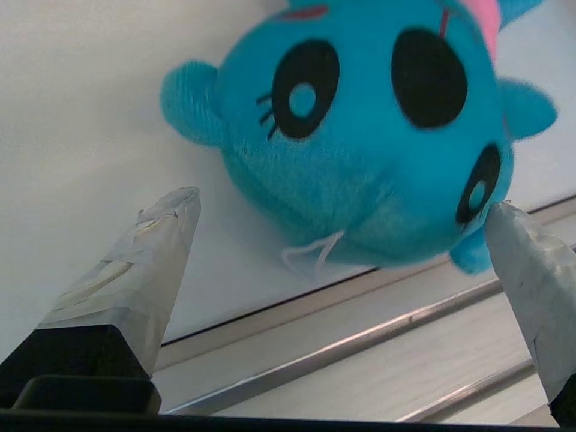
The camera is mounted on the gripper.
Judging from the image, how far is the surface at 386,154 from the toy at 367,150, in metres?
Looks like 0.006 m.
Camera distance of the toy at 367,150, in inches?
Close to 4.9 in.
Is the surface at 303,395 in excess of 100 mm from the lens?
Yes
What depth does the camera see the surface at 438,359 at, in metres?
The depth is 0.187 m.
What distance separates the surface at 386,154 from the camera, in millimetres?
About 126 mm.
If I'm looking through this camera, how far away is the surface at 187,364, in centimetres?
The surface at 187,364 sits about 17.9 cm away.
